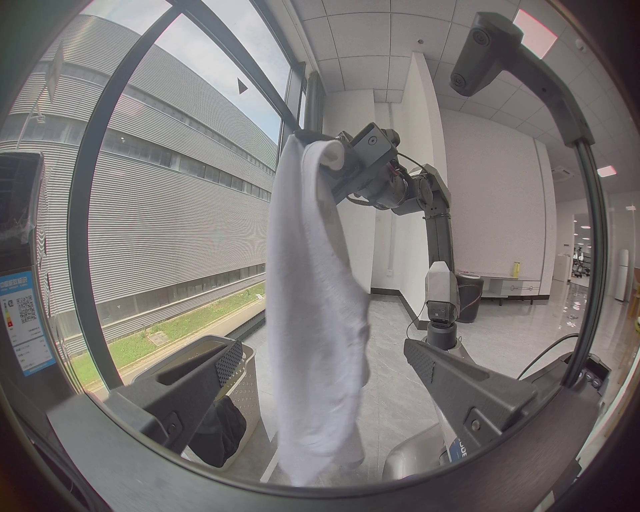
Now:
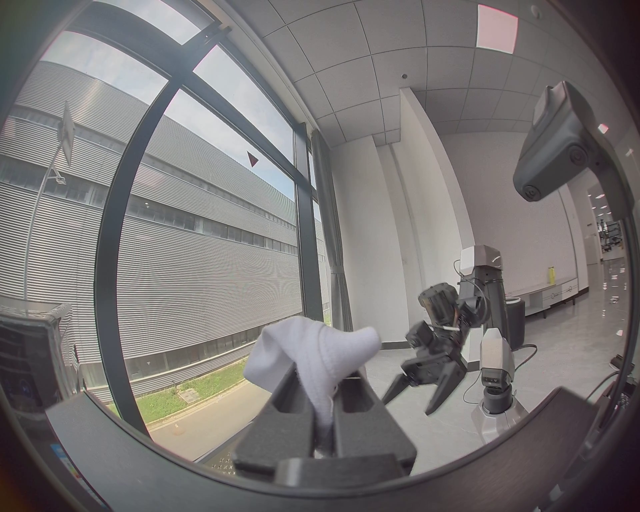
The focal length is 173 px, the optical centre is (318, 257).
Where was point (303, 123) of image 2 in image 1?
[303, 63]
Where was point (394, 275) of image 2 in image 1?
[366, 229]
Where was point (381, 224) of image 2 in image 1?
hidden
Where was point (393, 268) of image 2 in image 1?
[366, 223]
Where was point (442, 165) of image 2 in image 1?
[434, 132]
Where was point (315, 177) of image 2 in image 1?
[304, 119]
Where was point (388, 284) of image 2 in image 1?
[359, 237]
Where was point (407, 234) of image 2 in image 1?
hidden
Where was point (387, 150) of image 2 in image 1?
[386, 108]
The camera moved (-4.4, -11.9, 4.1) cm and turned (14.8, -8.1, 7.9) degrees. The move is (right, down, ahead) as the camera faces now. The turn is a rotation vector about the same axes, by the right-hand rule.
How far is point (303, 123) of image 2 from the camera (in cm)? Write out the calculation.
In image 1: (303, 63)
Lens distortion: too large to triangulate
Estimated depth ≈ 180.8 cm
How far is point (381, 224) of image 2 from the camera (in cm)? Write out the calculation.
In image 1: hidden, so can't triangulate
Estimated depth ≈ 196.0 cm
